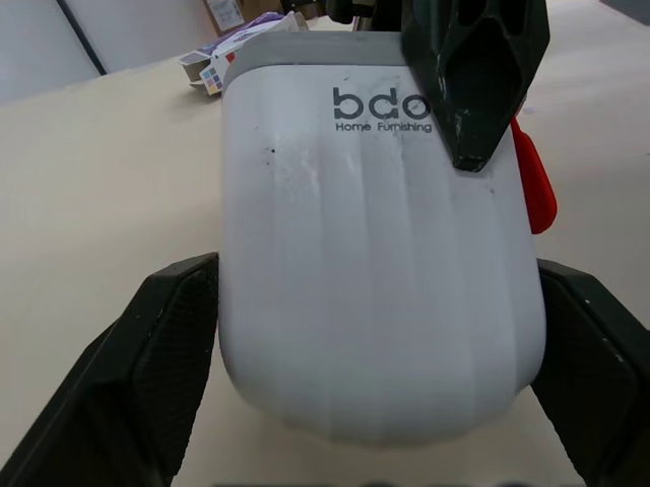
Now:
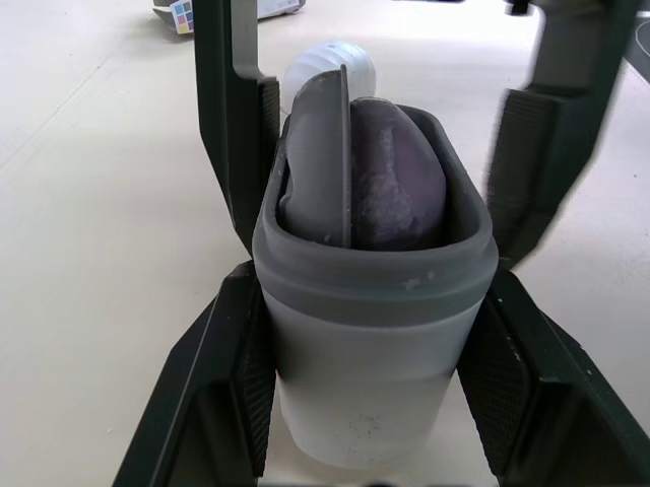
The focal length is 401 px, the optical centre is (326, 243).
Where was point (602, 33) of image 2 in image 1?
out of view
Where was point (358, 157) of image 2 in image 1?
moved
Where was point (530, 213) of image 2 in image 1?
moved
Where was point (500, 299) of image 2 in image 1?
on the gripper
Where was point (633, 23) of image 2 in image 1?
out of view
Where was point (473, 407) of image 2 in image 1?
on the gripper
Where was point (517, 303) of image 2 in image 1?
on the gripper
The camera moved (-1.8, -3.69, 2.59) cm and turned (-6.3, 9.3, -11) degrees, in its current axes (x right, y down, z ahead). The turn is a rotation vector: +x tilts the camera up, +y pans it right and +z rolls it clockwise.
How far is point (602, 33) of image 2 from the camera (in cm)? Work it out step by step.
Same point in image 1: out of view, so can't triangulate
Depth by eye ≈ 7.4 cm
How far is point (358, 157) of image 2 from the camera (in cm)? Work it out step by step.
Same point in image 1: it moved, so can't triangulate
Depth by eye ≈ 6.8 cm
